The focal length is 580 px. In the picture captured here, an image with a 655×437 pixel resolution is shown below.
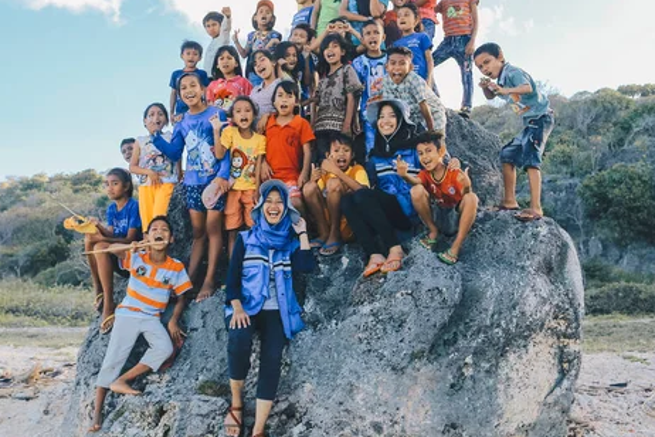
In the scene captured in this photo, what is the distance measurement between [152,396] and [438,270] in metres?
2.28

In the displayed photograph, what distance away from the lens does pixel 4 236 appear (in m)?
33.0

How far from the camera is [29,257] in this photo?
94.0 ft

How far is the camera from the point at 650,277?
20.3 m

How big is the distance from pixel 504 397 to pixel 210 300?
2.34 m

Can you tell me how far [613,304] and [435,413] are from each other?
1457 centimetres

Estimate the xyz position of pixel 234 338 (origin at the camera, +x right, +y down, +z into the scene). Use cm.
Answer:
(-64, 82, 394)

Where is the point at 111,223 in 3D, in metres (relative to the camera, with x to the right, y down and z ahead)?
(-2.02, 0.05, 5.27)

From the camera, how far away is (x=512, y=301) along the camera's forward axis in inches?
165

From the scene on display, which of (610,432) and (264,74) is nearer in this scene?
(264,74)

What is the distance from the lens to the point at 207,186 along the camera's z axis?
4.90 metres

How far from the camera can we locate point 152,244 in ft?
14.4

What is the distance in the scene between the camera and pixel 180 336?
15.0 feet

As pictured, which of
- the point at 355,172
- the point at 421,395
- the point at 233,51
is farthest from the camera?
the point at 233,51

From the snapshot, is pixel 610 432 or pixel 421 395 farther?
pixel 610 432

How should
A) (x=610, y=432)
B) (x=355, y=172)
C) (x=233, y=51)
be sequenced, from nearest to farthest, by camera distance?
(x=355, y=172) < (x=233, y=51) < (x=610, y=432)

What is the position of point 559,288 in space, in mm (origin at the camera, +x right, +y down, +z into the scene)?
(1718, 518, 4440)

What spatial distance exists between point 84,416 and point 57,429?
118 cm

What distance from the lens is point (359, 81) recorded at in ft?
17.3

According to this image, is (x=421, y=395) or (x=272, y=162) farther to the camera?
(x=272, y=162)

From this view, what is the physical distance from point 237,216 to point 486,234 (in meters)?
2.05

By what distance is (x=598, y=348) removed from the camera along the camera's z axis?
10.9 m

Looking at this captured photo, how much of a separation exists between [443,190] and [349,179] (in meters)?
0.72
